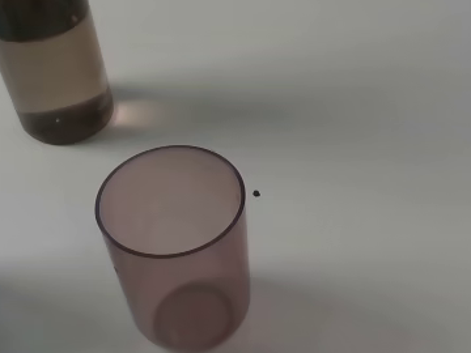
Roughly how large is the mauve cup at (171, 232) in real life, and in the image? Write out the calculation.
Actual size ~ 10.5 cm
Edge pixels: (167, 147), (178, 351)
Apparent size = sqrt((178 - 167)**2 + (351 - 147)**2) = 204 px
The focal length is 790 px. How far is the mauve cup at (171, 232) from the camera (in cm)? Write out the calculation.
Distance from the camera = focal length * actual size / apparent size = 790 * 10.5 / 204 = 40.7 cm
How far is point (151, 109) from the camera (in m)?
0.560
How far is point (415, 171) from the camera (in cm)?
50.8
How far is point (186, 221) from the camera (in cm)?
40.5
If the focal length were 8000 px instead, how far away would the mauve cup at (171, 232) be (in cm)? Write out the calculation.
Distance from the camera = focal length * actual size / apparent size = 8000 * 10.5 / 204 = 411.8 cm
